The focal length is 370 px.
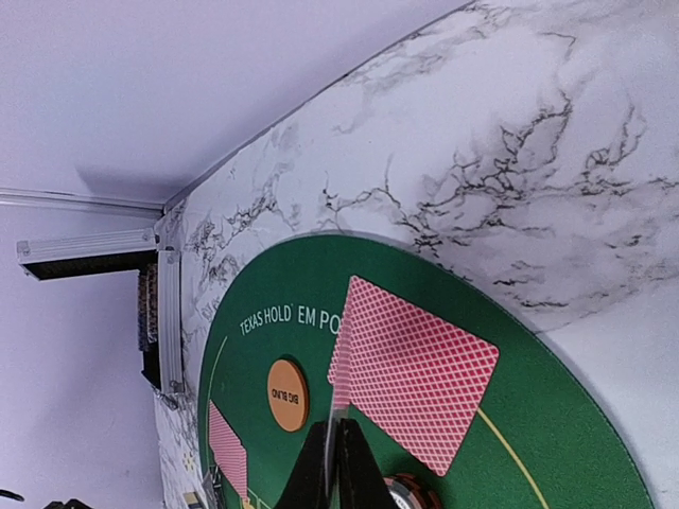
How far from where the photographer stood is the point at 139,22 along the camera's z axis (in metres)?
0.168

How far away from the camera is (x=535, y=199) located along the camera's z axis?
0.114m

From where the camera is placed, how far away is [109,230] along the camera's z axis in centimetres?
70.1

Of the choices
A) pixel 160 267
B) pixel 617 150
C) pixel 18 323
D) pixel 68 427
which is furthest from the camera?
pixel 68 427

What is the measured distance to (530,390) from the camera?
10.7 centimetres

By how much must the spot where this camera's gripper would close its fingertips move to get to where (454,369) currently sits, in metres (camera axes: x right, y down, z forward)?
(0.047, -0.006, 0.039)

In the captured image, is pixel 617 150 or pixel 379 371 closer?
pixel 617 150

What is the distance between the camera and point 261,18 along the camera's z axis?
0.581ft

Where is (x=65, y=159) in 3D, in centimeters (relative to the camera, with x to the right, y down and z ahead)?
(-37.4, -13.0, 41.0)

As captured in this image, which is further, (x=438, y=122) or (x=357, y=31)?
(x=357, y=31)

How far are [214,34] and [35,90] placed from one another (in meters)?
0.184

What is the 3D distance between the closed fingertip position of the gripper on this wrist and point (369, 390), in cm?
8.0

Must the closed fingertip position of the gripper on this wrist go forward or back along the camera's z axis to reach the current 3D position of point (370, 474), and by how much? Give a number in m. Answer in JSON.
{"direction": "back", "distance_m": 0.027}

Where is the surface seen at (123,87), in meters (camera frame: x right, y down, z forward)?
(-0.168, -0.133, 0.243)

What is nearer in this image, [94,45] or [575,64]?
[575,64]

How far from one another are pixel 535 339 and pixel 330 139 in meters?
0.164

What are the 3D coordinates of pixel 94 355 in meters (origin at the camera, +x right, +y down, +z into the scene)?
(-0.514, 0.226, 0.662)

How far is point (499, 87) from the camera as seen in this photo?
126mm

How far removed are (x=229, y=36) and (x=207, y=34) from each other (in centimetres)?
1.4

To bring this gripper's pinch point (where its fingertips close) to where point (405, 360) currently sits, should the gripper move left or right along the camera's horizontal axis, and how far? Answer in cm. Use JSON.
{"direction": "right", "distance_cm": 3.2}

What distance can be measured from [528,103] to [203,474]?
1.639 feet

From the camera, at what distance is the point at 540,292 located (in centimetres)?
11.0

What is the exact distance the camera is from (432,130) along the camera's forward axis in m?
0.154

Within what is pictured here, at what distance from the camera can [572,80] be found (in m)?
0.101

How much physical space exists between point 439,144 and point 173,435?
24.39 inches

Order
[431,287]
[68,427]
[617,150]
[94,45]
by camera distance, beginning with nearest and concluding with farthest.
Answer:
1. [617,150]
2. [431,287]
3. [94,45]
4. [68,427]

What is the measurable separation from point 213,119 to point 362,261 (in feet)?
0.747
